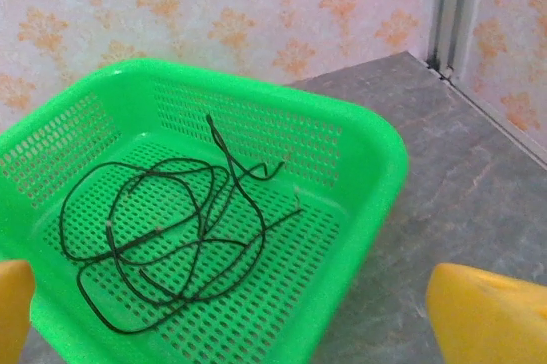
Lining my fingers up with the green basket near (357,130) takes a sideways move of 4.0 in to the right.
The gripper's remaining advance to be level with the green basket near (357,130) is 8.5 in.
